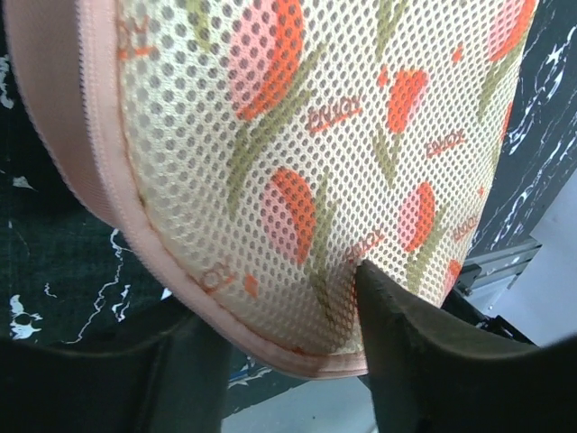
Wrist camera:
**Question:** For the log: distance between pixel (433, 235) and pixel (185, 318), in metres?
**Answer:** About 0.109 m apart.

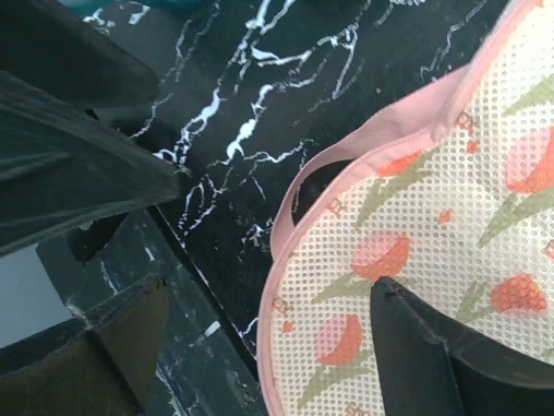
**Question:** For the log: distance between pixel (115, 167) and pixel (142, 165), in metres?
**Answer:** About 0.008 m apart.

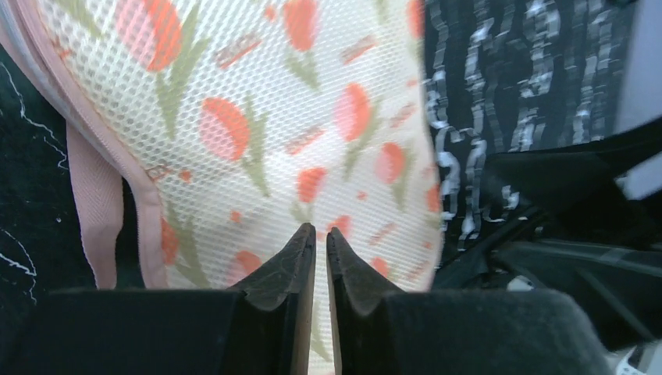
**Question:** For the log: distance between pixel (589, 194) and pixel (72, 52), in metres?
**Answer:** About 0.315 m apart.

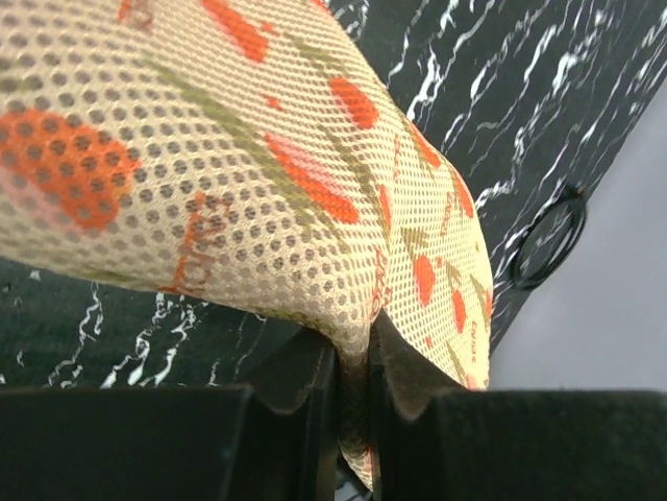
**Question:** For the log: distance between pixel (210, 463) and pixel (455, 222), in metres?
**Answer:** About 0.197 m apart.

